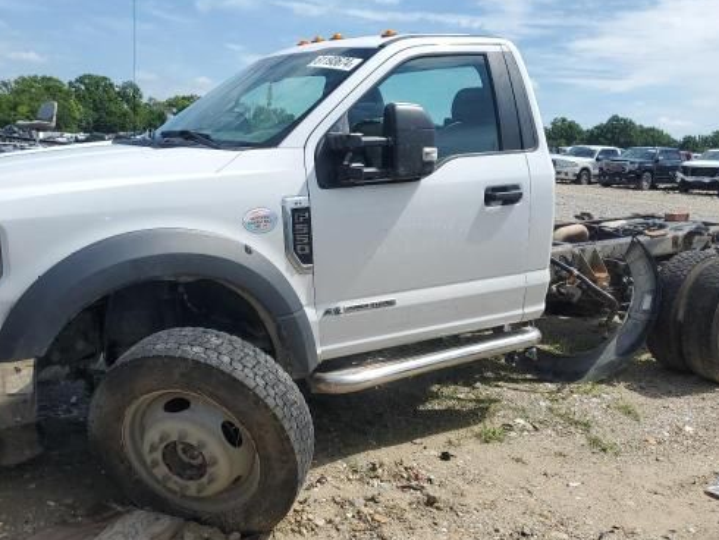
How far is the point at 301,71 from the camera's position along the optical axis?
4.18m

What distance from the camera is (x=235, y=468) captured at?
3.22 meters

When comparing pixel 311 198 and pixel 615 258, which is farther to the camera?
pixel 615 258

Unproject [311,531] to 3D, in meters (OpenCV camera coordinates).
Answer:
(-0.20, 1.08, 3.42)

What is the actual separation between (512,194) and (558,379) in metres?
1.53

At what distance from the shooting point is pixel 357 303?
151 inches

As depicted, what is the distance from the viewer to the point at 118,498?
360 centimetres

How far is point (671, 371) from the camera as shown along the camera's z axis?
19.0 ft

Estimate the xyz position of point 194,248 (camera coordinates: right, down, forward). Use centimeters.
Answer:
(-66, -8, 326)

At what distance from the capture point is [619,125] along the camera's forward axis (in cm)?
6562

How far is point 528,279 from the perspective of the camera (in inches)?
177

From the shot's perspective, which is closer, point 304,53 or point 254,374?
point 254,374

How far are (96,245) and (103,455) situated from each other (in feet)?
2.82

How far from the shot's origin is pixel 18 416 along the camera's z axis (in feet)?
10.3

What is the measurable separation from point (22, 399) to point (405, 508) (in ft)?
5.52

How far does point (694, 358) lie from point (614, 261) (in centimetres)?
90

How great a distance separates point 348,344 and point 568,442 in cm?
148

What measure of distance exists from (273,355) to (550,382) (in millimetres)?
2240

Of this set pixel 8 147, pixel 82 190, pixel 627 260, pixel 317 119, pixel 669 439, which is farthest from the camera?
pixel 8 147

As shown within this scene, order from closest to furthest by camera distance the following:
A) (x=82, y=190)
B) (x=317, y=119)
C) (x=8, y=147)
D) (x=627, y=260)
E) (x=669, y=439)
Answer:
(x=82, y=190) → (x=317, y=119) → (x=669, y=439) → (x=627, y=260) → (x=8, y=147)

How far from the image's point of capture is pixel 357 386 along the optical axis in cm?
374

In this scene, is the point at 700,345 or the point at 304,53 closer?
the point at 304,53

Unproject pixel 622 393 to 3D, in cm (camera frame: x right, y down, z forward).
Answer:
(167, 79, 536)
